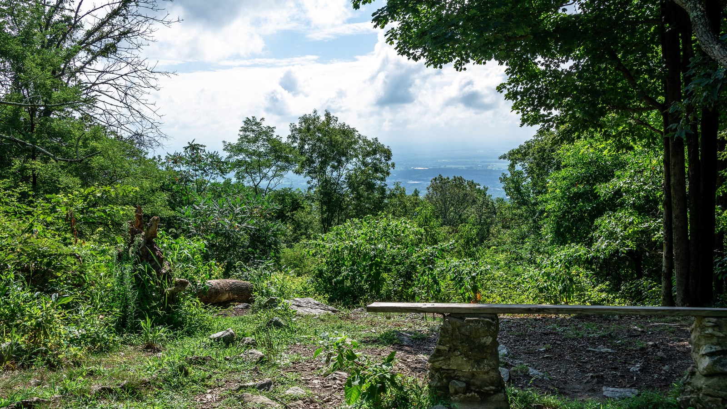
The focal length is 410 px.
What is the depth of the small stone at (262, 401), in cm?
332.4
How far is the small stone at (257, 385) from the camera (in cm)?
361.5
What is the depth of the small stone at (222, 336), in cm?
479.3
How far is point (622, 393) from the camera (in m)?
3.72
